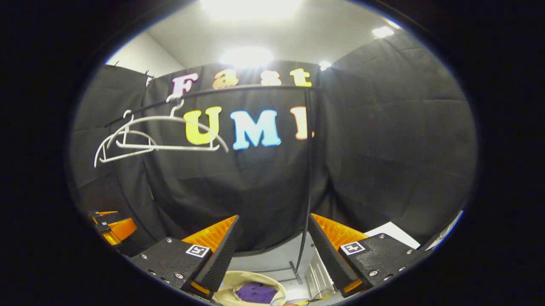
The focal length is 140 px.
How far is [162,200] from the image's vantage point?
0.837 metres

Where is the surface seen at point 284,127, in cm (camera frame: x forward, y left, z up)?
(105.0, -8.6, 25.7)

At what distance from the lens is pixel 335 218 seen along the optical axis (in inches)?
38.91

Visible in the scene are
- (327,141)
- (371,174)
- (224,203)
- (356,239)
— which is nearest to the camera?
(356,239)

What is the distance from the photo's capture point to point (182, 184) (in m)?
0.885

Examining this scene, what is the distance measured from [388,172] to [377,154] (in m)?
0.146

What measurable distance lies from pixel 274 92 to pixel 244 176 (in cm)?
82.4

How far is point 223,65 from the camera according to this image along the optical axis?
970 mm

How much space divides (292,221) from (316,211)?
24.2cm

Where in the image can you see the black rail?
(238, 87)

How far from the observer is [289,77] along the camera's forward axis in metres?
1.076

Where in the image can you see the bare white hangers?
(158, 136)

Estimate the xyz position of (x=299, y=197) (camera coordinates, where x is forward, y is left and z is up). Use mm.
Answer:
(1067, -220, -385)

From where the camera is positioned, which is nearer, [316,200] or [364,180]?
[364,180]

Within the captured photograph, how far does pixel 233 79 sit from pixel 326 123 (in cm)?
93.4

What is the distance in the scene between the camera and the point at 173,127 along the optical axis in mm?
897

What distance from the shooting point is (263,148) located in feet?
3.321

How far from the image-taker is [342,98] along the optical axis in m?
0.895

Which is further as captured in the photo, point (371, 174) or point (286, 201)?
point (286, 201)
